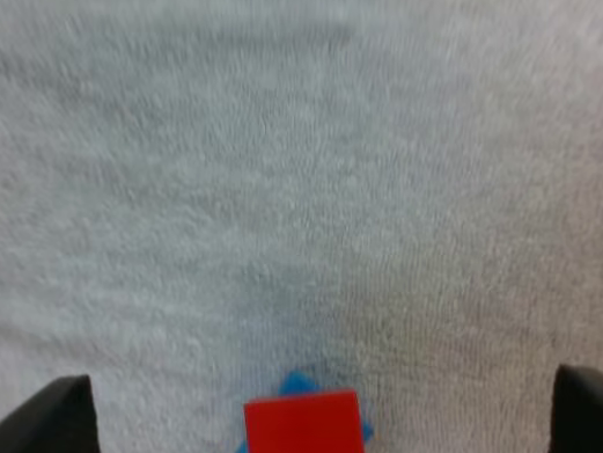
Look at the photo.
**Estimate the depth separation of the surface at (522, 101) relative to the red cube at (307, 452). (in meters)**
0.084 m

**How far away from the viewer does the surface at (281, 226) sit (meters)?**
0.317 m

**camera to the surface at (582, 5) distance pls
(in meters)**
0.325 m

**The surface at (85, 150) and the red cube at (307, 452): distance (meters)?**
0.170 m

